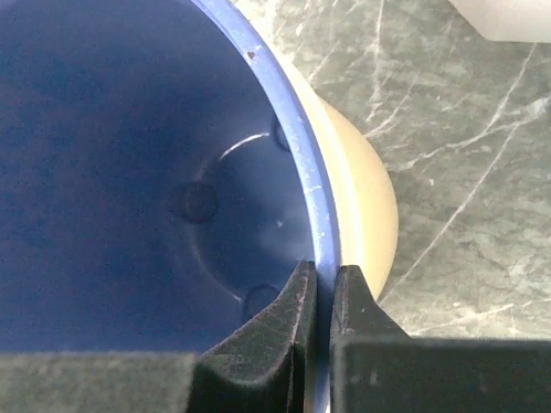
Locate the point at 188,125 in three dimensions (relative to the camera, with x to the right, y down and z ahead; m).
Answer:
(-0.050, -0.048, 0.296)

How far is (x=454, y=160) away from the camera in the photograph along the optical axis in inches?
15.81

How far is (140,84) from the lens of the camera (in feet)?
0.885

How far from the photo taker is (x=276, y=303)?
107 millimetres

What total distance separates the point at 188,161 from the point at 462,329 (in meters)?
0.262

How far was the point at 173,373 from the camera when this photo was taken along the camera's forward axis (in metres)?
0.034

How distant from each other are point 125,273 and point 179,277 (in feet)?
0.102

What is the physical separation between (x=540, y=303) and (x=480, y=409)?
1.315 feet

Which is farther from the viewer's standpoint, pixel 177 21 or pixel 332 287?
pixel 177 21

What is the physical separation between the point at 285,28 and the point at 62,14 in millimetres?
280

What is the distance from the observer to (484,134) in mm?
394

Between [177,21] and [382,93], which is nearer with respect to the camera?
[177,21]

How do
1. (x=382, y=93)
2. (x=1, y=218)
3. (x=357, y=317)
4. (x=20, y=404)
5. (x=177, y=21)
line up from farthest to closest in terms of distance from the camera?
(x=382, y=93), (x=1, y=218), (x=177, y=21), (x=357, y=317), (x=20, y=404)

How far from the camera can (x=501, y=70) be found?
1.284ft

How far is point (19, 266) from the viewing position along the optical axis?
0.285 meters

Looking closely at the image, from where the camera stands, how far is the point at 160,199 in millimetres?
315

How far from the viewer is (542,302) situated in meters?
0.367

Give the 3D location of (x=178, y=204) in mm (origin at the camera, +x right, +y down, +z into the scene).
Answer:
(-60, -1, 317)

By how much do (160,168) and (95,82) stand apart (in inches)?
2.53

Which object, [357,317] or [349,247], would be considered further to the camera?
[349,247]

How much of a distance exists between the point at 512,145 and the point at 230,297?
0.266m

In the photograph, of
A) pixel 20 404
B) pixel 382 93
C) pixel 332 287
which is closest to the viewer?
pixel 20 404

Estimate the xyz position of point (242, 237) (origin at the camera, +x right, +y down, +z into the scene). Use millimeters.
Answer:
(-20, 20, 309)
